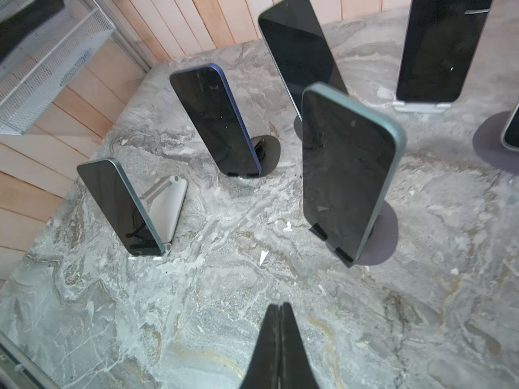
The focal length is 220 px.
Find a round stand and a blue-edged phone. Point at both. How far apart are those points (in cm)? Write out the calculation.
Round stand: pixel (266, 143), depth ≈ 37.2 cm
Blue-edged phone: pixel (201, 88), depth ≈ 24.0 cm
Offset in the image plane ≈ 7.1 cm
Depth offset = 37.2 - 24.0 = 13.2 cm
Total distance = √(offset in the image plane² + depth offset²) = √(7.1² + 13.2²) = 15.0 cm
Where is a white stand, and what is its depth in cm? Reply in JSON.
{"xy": [404, 107], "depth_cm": 30.4}
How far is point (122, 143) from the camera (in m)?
0.54
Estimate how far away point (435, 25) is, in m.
0.24
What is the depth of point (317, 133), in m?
0.15
